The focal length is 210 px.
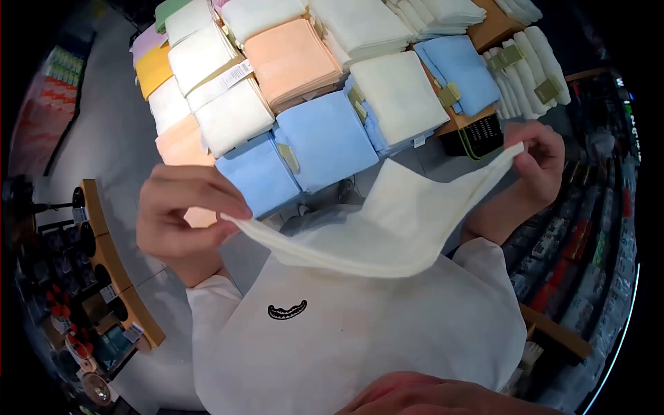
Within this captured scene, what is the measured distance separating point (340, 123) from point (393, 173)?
151 millimetres

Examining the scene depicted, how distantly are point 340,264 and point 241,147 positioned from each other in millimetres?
446

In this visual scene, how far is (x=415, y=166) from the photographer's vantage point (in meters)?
1.751

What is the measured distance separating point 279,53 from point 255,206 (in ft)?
1.205

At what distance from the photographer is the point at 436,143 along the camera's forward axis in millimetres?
1672

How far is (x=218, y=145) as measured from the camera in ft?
1.378

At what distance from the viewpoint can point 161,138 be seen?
1.476 ft

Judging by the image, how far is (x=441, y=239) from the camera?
0.143 metres

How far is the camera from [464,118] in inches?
14.51

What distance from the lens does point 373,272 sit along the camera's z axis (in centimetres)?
14.7

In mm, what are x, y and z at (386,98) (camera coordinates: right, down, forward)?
(113, -226, 354)

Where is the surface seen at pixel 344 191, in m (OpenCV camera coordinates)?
(0.110, -0.162, 1.413)

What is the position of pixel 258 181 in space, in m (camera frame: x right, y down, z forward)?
(-0.169, -0.085, 0.501)

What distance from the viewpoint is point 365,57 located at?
33.1 cm

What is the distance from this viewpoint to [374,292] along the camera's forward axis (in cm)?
27.5

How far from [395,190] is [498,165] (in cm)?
26.2
